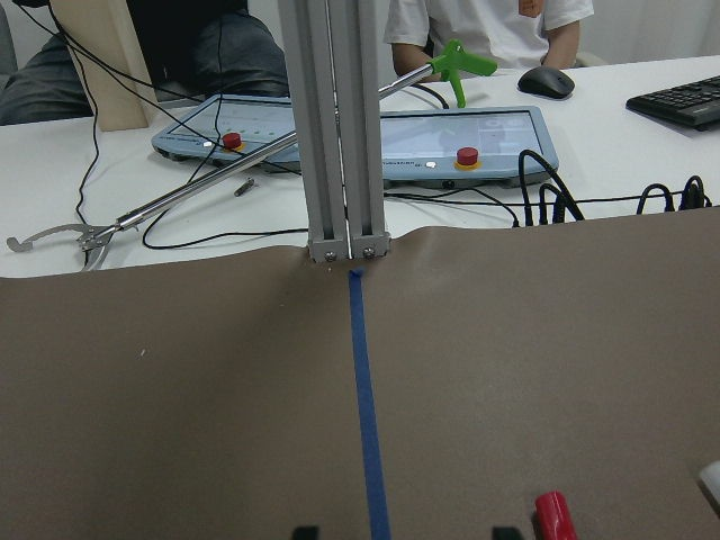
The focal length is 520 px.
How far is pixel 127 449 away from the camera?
0.32 m

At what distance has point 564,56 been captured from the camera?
1.44m

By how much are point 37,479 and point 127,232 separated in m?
0.46

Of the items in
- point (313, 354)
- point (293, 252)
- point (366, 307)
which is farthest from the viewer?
point (293, 252)

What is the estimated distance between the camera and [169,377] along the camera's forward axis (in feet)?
1.20

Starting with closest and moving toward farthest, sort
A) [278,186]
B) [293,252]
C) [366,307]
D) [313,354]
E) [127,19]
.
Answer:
[313,354] < [366,307] < [293,252] < [278,186] < [127,19]

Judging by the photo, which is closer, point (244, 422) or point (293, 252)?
point (244, 422)

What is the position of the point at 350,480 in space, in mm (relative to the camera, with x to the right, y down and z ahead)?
(-6, 121, 295)

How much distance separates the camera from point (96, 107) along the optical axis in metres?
0.97

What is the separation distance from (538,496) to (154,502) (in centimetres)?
21.3

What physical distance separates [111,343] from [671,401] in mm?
390

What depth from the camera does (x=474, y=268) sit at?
434 mm

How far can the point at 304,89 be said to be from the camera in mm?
357

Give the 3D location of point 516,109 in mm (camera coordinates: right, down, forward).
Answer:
(258, -261, 855)

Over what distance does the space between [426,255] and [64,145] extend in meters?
0.83

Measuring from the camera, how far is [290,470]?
0.30 meters

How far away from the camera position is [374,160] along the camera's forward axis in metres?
0.39

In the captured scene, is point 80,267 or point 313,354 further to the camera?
point 80,267

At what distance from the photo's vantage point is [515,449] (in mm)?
304

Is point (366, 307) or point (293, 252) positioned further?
point (293, 252)

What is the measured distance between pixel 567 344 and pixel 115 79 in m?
0.92

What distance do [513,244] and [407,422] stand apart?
0.21m

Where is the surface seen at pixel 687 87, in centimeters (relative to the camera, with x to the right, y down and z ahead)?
(58.0, -32.1, 91.5)
